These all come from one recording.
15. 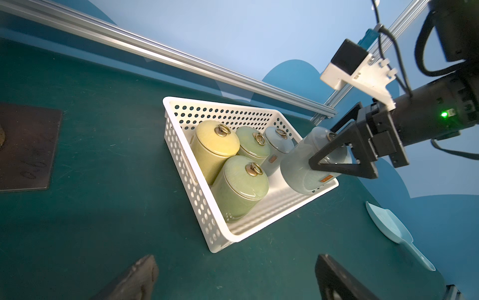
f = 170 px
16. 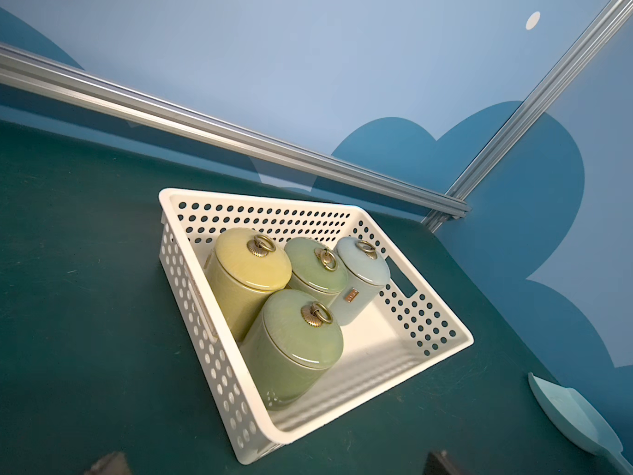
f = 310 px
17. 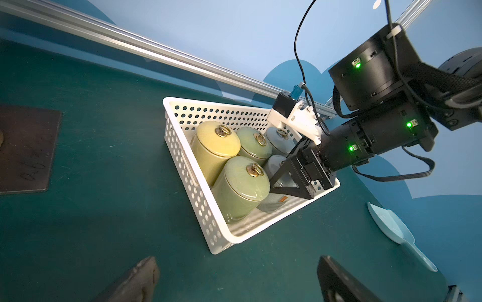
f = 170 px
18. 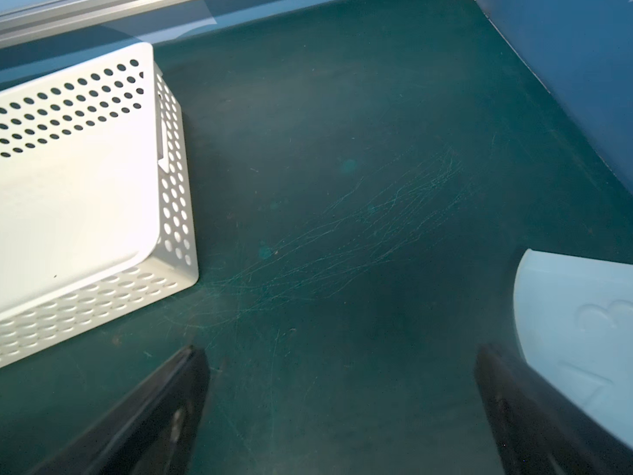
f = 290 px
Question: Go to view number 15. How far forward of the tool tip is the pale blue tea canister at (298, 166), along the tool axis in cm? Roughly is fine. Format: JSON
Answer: {"answer_cm": 17}

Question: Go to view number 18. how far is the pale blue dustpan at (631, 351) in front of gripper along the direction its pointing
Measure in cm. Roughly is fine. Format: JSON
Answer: {"answer_cm": 8}

